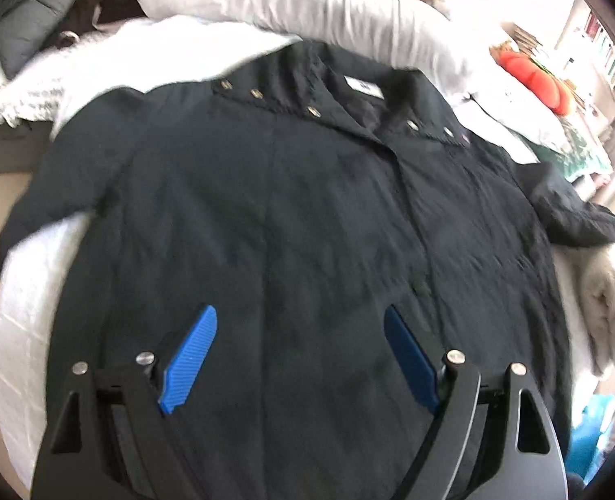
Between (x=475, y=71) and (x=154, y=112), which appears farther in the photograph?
(x=475, y=71)

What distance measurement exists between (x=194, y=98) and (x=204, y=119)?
44 mm

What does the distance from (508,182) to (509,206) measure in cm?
5.9

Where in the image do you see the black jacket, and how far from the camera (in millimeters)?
[293, 237], 183 millimeters

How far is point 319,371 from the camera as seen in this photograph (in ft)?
0.463

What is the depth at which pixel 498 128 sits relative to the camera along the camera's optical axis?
1.347 ft

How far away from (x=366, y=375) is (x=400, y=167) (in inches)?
7.85

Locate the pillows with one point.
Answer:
[309, 14]

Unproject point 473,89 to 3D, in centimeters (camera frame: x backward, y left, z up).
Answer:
(-35.6, -35.1, 33.3)

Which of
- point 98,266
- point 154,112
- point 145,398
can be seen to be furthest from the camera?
point 154,112

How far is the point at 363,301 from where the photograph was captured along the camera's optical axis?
168 millimetres

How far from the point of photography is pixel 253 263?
16.7 cm

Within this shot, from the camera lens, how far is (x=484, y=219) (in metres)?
0.228

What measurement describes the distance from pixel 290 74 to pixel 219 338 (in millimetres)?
293

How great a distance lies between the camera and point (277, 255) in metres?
0.174

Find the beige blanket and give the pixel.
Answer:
(606,302)

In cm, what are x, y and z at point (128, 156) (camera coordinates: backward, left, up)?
(-17.3, 16.2, 8.5)

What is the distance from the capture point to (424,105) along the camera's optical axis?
28.2 cm

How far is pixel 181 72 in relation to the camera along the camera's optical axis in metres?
0.242

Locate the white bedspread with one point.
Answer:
(29,293)

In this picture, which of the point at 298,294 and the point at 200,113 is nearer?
the point at 298,294
